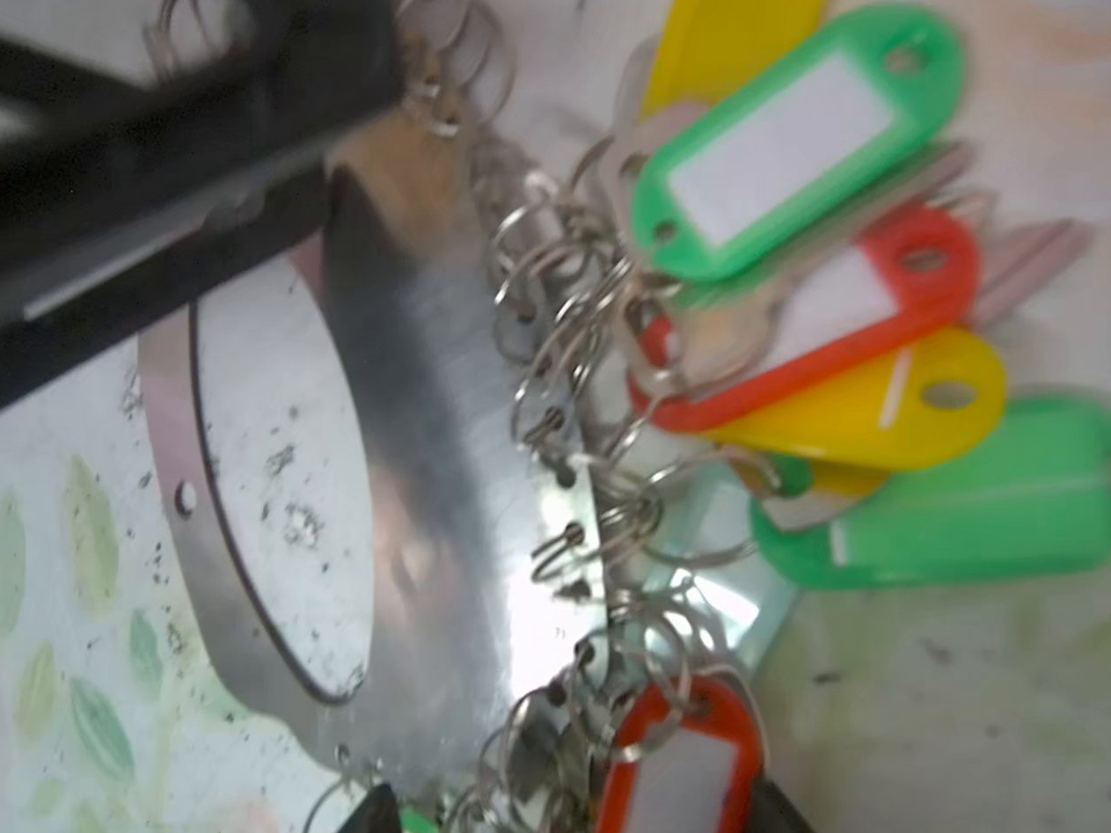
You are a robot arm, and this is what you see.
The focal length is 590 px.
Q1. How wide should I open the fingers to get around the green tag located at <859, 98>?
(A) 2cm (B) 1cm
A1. A

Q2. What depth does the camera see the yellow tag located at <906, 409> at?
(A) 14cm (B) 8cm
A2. B

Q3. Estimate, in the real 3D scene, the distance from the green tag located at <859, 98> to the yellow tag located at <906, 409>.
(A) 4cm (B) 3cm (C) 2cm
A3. A

